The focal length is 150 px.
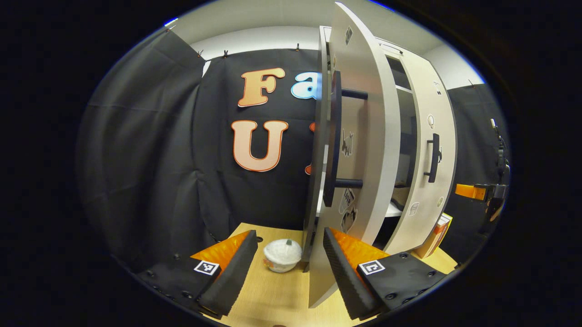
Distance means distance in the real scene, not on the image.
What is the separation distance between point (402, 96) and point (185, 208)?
125.1 cm

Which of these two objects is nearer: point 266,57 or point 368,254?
point 368,254

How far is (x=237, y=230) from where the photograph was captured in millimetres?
774

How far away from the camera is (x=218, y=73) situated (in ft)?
2.570

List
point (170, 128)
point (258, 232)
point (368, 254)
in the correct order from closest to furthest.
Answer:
1. point (368, 254)
2. point (170, 128)
3. point (258, 232)

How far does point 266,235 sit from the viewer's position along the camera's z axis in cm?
74.5

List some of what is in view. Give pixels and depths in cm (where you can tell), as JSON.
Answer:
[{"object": "yellow box", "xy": [436, 234]}, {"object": "small white bowl", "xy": [283, 255], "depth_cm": 39.6}]

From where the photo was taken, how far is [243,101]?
80.6 centimetres

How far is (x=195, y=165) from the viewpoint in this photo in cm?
75.0

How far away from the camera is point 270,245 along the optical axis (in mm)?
433

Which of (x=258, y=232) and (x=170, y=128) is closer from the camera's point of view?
(x=170, y=128)

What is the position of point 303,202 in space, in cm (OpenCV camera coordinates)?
(7.6, 26.4, 88.2)

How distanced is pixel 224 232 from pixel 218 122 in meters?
0.895

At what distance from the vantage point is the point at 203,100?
29.49 inches

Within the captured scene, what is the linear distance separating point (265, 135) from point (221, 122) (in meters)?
0.323

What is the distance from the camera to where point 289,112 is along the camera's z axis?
810 mm

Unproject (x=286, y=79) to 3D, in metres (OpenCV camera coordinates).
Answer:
(-0.030, -0.634, 0.791)

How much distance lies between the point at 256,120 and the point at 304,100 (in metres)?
0.320
